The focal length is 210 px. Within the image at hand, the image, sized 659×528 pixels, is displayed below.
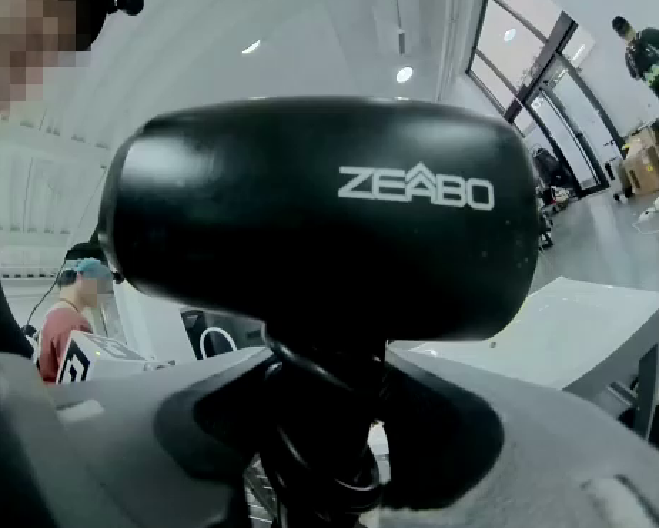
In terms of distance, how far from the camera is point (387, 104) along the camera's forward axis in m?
0.06

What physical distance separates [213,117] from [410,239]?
0.08 meters

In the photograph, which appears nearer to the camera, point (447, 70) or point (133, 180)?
point (133, 180)

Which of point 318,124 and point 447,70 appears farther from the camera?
point 447,70

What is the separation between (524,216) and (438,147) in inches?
1.46

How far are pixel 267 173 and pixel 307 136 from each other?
0.67 inches

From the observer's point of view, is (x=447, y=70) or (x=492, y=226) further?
(x=447, y=70)

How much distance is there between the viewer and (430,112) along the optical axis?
0.190ft

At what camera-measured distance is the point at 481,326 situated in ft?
0.23

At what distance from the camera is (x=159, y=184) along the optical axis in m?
0.06

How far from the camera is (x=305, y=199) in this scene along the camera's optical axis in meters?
0.06

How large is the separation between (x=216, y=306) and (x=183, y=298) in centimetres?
1.5

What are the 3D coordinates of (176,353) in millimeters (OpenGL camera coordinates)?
(-888, -538, -1069)

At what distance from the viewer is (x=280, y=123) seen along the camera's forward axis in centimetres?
6.0

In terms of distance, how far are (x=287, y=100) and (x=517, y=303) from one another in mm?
109

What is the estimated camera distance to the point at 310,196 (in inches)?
2.39

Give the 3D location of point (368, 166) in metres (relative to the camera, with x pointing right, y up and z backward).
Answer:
(0.012, 0.028, -0.058)

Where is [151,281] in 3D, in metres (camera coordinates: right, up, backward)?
(-0.071, -0.009, -0.072)

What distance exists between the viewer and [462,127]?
0.184 ft

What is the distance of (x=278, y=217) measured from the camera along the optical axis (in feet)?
0.20

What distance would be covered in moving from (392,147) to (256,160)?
43 mm
